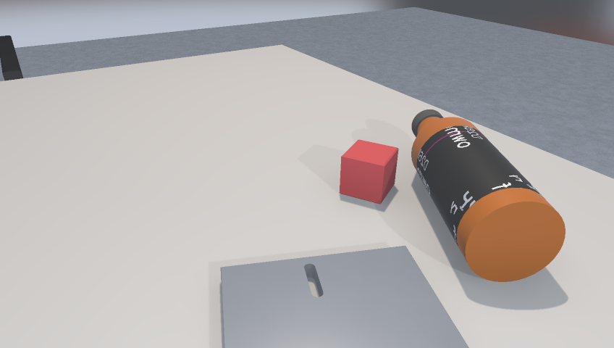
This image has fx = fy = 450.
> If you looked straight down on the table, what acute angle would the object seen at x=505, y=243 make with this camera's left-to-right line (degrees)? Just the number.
87
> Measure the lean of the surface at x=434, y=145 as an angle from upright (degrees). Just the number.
40
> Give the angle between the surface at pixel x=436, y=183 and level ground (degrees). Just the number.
80
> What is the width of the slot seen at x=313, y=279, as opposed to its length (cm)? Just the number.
0.7
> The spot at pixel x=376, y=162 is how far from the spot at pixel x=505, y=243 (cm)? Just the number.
11.1
